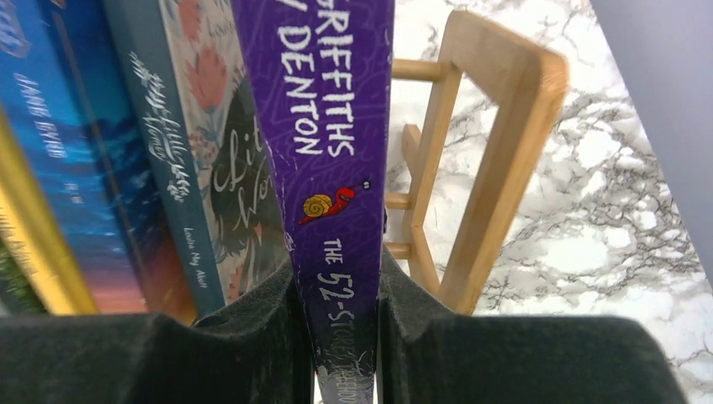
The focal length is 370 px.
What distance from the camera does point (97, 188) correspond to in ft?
0.461

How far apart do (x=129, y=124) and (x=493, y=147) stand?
0.160 m

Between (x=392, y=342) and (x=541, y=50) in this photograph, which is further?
(x=541, y=50)

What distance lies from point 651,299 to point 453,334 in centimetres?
48.3

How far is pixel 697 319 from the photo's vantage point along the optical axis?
1.293 ft

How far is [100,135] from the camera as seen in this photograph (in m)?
0.134

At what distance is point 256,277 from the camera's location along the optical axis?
24.3cm

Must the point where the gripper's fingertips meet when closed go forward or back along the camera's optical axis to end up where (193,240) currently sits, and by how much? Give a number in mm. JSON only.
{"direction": "forward", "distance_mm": 31}

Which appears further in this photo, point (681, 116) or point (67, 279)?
point (681, 116)

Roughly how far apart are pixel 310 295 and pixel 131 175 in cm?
11.2

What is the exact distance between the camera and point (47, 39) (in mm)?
111

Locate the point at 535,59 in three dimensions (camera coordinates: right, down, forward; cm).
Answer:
(7.0, -5.8, 14.4)

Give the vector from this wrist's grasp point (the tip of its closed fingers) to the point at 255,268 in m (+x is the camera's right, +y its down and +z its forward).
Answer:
(-0.063, 0.024, 0.090)

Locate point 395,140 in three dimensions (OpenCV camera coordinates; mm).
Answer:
(39, -68, 387)

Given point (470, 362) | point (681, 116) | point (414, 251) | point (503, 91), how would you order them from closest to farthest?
point (470, 362), point (503, 91), point (414, 251), point (681, 116)

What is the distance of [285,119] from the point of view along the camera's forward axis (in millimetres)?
61

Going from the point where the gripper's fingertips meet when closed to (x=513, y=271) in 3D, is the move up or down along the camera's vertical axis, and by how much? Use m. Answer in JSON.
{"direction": "down", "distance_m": 0.051}

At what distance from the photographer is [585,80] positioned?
1.409ft

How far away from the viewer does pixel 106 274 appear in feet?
0.545

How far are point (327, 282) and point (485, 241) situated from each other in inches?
4.63

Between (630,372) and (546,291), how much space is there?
394 millimetres

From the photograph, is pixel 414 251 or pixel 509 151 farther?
pixel 414 251

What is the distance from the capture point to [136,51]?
129mm

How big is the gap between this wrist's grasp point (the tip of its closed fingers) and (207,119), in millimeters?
82

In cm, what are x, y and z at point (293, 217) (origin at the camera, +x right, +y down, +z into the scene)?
(-1.3, 0.3, 7.5)

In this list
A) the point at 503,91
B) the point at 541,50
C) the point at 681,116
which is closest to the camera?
the point at 541,50

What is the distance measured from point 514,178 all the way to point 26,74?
0.600 ft
